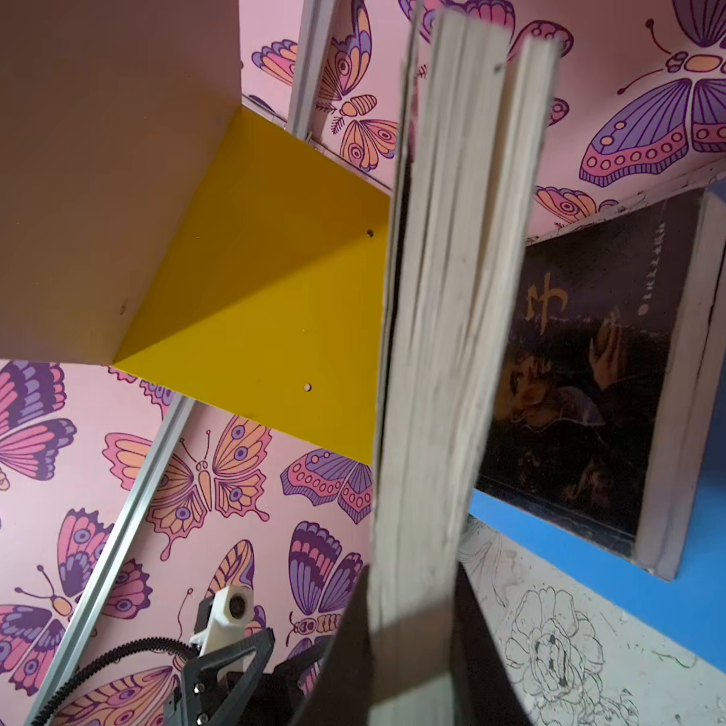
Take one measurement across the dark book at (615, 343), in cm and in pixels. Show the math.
Real size ≈ 13.8 cm
Opposite edges: (576, 533), (644, 209)
Size in pixels = √((644 − 576)² + (533 − 209)²) = 331 px
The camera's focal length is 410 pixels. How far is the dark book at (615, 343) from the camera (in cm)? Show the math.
Distance from the camera = focal length × real size ÷ size in pixels = 410 × 13.8 ÷ 331 = 17.1 cm
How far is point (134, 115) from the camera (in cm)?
16.9
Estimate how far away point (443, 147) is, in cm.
6.4
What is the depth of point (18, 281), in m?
0.141
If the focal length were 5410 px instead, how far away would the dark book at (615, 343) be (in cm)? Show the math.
Distance from the camera = focal length × real size ÷ size in pixels = 5410 × 13.8 ÷ 331 = 225.6 cm
